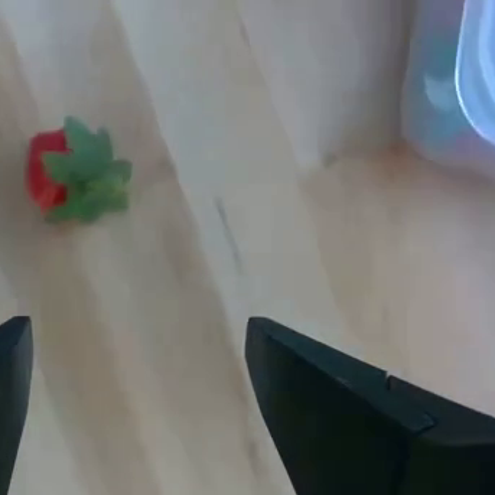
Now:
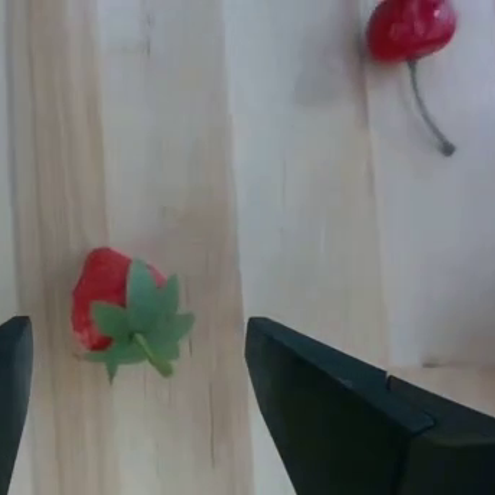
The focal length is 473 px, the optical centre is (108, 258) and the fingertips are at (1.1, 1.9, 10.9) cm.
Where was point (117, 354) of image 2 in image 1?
[75, 210]
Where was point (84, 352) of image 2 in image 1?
[46, 213]
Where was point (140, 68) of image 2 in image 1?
out of view
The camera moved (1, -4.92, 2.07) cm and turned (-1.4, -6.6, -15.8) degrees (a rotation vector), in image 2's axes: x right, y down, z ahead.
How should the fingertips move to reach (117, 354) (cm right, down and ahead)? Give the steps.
Same point in image 1: (75, 210)
Lens distortion: small
With the camera's turn undone = (75, 210) rotated by (1.4, 6.6, 15.8) degrees = (145, 199)
Disparity in y = 199 - 354 = -155 px
Pixels from centre = 199 - 258 = -59 px
Depth = (focal length × move down - pixels from centre × move ahead) / disparity = (473 × (-4.92) - (-59) × 2.07) / (-155) = (-2327.16 - (-122.13)) / (-155) = -2205.03 / (-155) = 14.2 cm
Right of the camera = (x - centre x) × depth / focal length = (117 - 108) × 14.2 / 473 = 0.3 cm
Down from the camera = (y - centre y) × depth / focal length = (354 - 258) × 14.2 / 473 = 2.9 cm
From the fingertips = (right, down, depth) - fingertips = (0.3, 2.9, 14.2) - (1.1, 1.9, 10.9) = (-0.8, 1.0, 3.3) cm
Between the fingers? no
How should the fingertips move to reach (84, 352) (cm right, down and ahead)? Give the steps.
Same point in image 1: (46, 213)
Lens distortion: small
With the camera's turn undone = (46, 213) rotated by (1.4, 6.6, 15.8) degrees = (116, 194)
Disparity in y = 194 - 352 = -158 px
Pixels from centre = 194 - 258 = -64 px
Depth = (focal length × move down - pixels from centre × move ahead) / disparity = (473 × (-4.92) - (-64) × 2.07) / (-158) = (-2327.16 - (-132.48)) / (-158) = -2194.68 / (-158) = 13.9 cm
Right of the camera = (x - centre x) × depth / focal length = (84 - 108) × 13.9 / 473 = -0.7 cm
Down from the camera = (y - centre y) × depth / focal length = (352 - 258) × 13.9 / 473 = 2.8 cm
From the fingertips = (right, down, depth) - fingertips = (-0.7, 2.8, 13.9) - (1.1, 1.9, 10.9) = (-1.8, 0.9, 3.0) cm
Between the fingers? no
